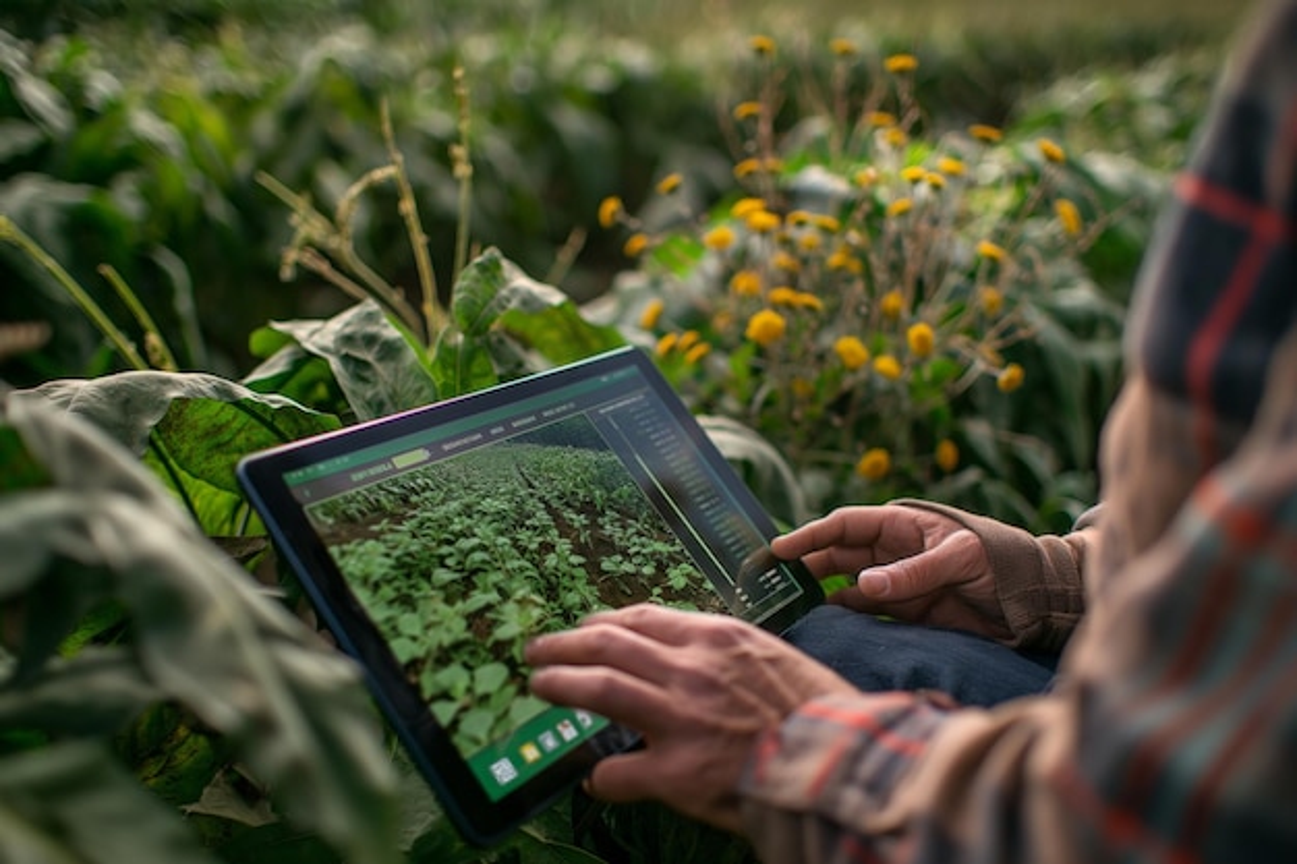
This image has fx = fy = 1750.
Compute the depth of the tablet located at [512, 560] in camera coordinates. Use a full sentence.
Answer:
The distance from the camera to the tablet located at [512, 560] is 93.2 centimeters.
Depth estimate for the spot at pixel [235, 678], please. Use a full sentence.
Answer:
Relative to the camera, the spot at pixel [235, 678] sits at a depth of 67.0 centimeters.
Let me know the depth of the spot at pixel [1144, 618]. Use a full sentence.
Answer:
Seen from the camera, the spot at pixel [1144, 618] lies at a depth of 65.7 centimeters.
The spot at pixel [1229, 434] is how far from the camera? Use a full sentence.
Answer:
The depth of the spot at pixel [1229, 434] is 67.5 centimeters.
